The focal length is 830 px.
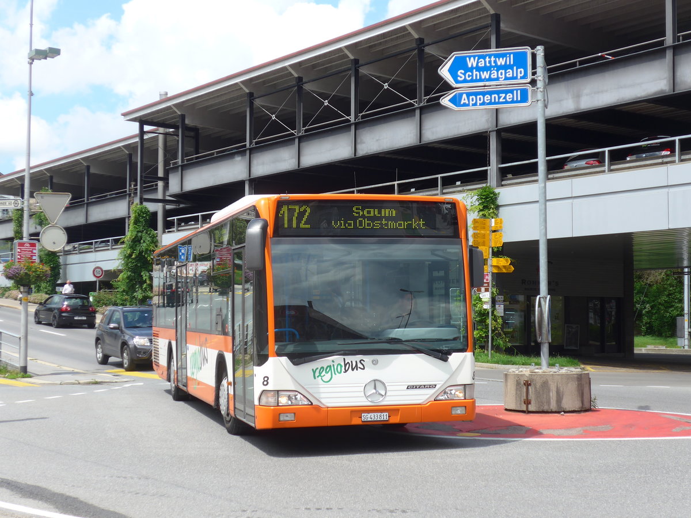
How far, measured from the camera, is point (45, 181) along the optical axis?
64312 mm

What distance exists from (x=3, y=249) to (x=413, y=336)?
66.3 metres

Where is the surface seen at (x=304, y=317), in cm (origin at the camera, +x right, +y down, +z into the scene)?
(-45, 64, 916)

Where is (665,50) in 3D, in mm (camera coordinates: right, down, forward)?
(8922, -5806, 23188)

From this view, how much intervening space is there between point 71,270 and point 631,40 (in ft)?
132

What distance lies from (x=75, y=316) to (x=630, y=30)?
27.9m

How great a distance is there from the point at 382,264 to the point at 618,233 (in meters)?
15.8

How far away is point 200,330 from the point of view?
1243 centimetres

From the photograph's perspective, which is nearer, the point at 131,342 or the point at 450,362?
the point at 450,362

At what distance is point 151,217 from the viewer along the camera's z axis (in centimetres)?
5000

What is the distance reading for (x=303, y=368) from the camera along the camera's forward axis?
9.11 meters

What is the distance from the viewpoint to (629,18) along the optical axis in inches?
1121

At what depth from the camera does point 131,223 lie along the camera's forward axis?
1834 inches

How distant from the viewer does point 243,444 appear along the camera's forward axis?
10.2 meters

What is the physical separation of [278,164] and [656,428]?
27.4 m

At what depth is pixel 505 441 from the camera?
10.1 m

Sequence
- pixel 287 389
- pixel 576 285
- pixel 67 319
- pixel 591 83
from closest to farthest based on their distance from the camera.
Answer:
1. pixel 287 389
2. pixel 591 83
3. pixel 576 285
4. pixel 67 319

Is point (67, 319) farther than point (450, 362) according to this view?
Yes

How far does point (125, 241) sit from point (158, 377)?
27.3 meters

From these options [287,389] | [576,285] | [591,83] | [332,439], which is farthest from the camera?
[576,285]

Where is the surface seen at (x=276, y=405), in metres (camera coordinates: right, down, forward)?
(-0.75, 1.59, 9.04)

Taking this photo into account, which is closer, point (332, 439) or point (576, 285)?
point (332, 439)

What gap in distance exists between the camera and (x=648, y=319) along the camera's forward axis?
59.1m
